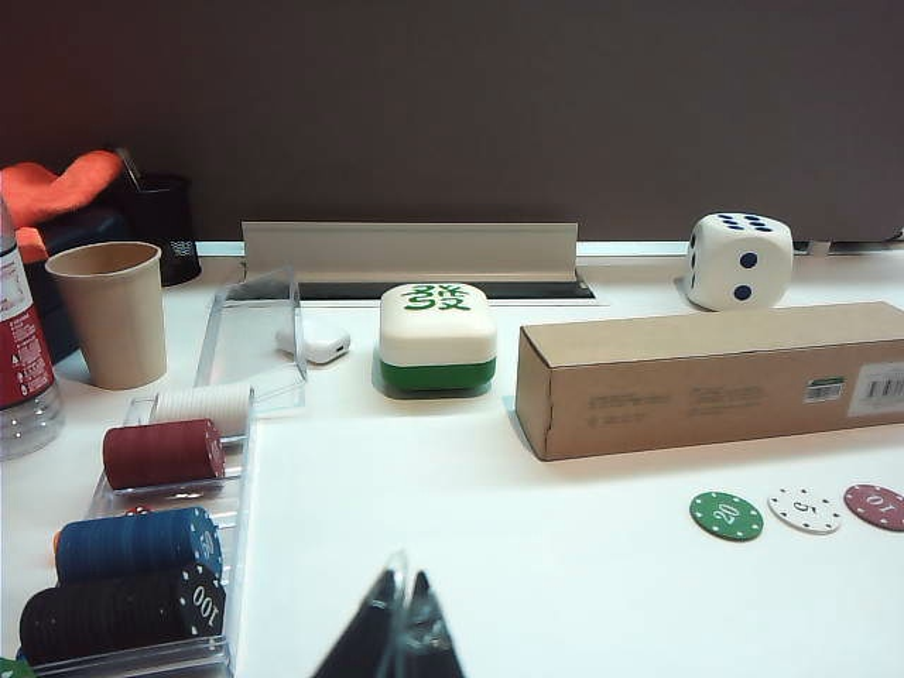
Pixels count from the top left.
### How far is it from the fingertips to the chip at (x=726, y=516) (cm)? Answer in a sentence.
Right now, the chip at (x=726, y=516) is 31.4 cm from the gripper tips.

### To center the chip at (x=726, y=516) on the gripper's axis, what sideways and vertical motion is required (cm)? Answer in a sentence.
In the gripper frame, pointing the fingers straight at the chip at (x=726, y=516) calls for a shift of 15.4 cm right and 18.1 cm down.

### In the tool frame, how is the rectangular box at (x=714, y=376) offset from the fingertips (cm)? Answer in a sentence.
Using the gripper's own axes, the move from the fingertips to the rectangular box at (x=714, y=376) is 16.4 cm right, 13.7 cm down and 28.1 cm forward.

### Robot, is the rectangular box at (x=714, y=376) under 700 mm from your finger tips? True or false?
True

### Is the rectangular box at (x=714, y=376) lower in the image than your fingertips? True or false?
False.

